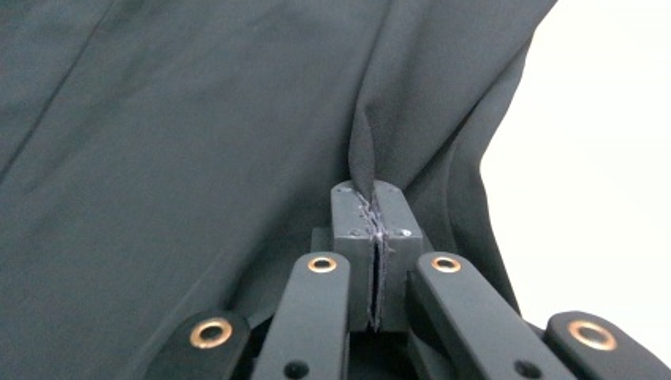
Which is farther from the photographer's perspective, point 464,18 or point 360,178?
point 464,18

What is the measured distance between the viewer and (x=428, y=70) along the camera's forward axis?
158 millimetres

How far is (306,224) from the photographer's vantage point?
0.145 m

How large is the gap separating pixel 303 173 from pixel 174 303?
6.8 centimetres

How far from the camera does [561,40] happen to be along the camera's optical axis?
164mm

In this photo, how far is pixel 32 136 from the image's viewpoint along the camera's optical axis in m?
0.147

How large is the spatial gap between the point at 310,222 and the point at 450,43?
0.106 metres

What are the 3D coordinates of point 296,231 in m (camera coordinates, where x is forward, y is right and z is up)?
(0.143, -0.016, -0.018)

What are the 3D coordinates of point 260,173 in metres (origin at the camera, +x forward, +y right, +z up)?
(0.146, -0.032, 0.007)

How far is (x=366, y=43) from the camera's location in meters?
0.165

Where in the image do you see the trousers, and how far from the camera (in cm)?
(197, 119), 15.8 cm

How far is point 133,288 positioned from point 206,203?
4.0cm

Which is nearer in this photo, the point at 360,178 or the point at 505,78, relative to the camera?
the point at 360,178

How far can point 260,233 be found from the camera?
0.133 m

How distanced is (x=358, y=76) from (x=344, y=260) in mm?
108

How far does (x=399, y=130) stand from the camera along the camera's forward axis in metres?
0.148

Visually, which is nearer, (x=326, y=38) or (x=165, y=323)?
(x=165, y=323)

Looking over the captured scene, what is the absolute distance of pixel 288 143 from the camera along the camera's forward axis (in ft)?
0.495
